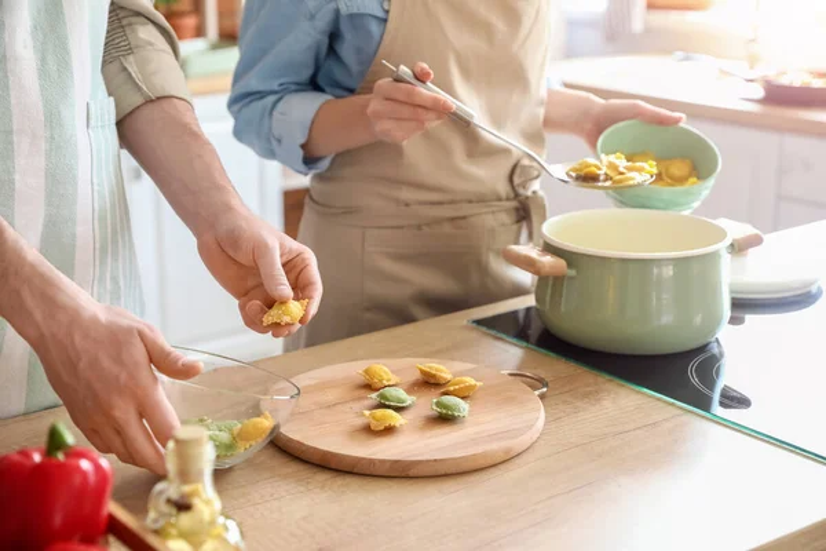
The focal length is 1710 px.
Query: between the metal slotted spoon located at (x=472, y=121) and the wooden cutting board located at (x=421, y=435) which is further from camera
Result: I think the metal slotted spoon.
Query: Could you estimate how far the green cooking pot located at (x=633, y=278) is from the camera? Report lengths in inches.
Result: Estimated at 73.7 in.
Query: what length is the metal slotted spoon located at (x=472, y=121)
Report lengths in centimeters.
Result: It comes to about 35.5 cm.
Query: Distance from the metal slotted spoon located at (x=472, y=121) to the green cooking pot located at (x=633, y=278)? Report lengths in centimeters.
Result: Roughly 32.7 cm.
